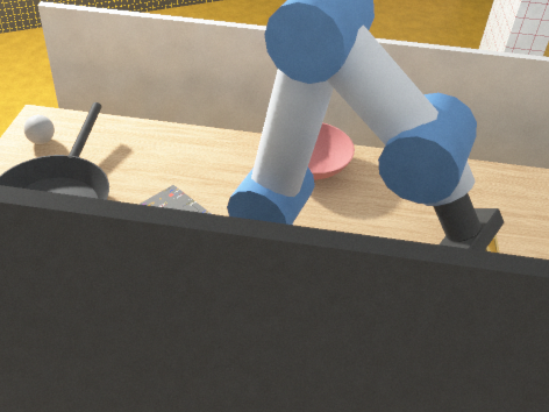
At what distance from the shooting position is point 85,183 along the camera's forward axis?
1.32 meters

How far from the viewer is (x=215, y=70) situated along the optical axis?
1.60 metres

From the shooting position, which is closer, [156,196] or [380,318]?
[380,318]

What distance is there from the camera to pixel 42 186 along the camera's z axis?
1.30 m

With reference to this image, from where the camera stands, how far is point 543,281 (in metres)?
0.49

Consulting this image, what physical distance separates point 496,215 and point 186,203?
23.90 inches

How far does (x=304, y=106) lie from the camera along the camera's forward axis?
2.812 feet

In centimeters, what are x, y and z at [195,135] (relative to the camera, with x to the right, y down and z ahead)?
(-18.6, -16.7, 147.3)

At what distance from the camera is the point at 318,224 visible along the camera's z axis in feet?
4.20

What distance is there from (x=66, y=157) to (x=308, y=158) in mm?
616

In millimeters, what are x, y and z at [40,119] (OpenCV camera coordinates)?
(-524, -194, 1375)

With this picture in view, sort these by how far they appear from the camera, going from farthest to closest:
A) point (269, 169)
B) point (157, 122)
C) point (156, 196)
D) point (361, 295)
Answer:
1. point (157, 122)
2. point (156, 196)
3. point (269, 169)
4. point (361, 295)

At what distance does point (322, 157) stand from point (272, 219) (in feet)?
1.56

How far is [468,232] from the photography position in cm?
89.8

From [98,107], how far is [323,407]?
98.3cm

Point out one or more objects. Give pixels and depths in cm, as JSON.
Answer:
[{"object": "ball", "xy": [38, 129], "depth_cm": 136.8}]

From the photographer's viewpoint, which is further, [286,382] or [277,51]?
[277,51]

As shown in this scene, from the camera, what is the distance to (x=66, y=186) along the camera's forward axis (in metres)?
1.31
